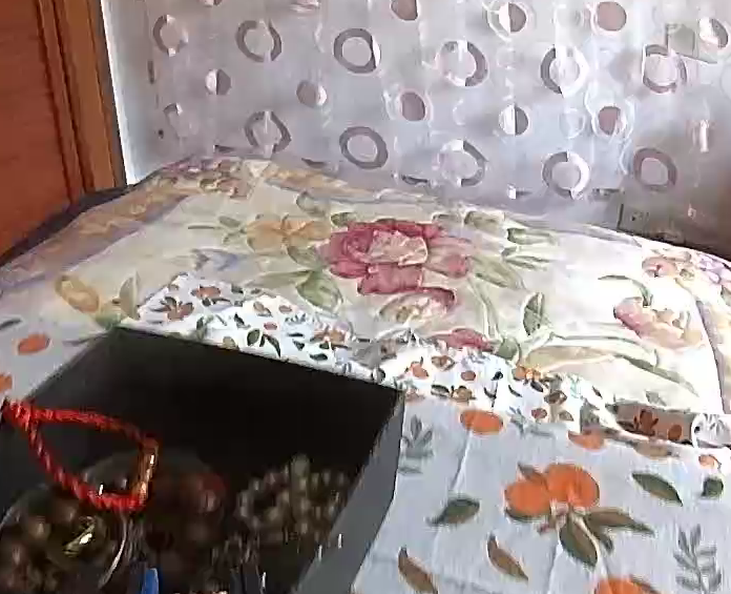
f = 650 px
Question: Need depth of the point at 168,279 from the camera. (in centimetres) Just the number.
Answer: 99.0

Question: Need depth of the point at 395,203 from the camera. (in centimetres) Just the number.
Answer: 134.7

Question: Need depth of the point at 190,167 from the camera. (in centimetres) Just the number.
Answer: 140.3

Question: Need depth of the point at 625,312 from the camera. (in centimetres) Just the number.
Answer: 99.7

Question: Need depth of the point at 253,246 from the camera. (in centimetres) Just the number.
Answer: 113.6

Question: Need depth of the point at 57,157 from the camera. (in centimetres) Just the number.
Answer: 122.3

